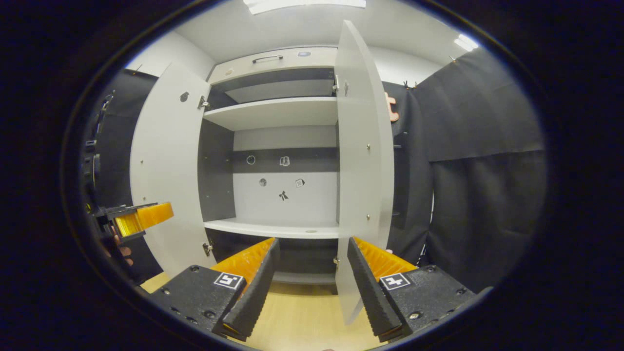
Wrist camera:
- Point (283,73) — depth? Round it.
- 23 cm.
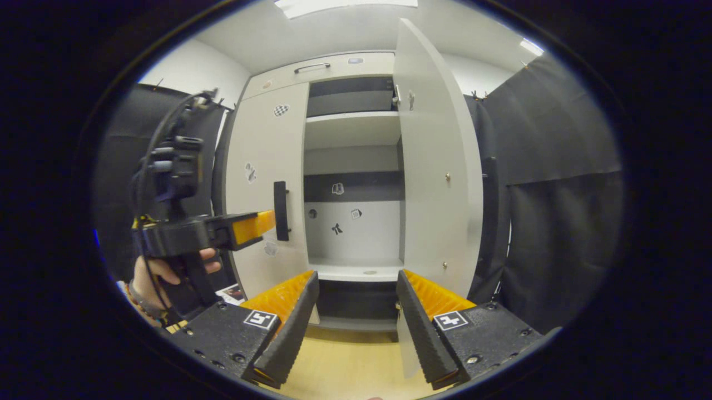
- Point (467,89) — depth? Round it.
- 39 cm.
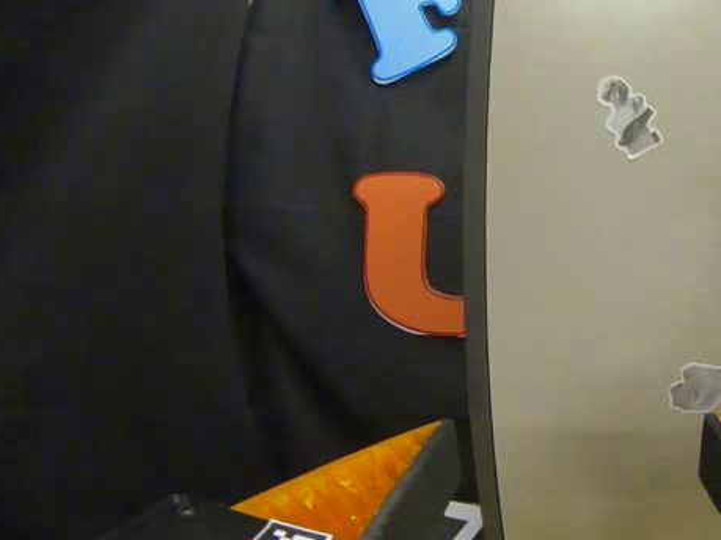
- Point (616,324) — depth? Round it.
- 30 cm.
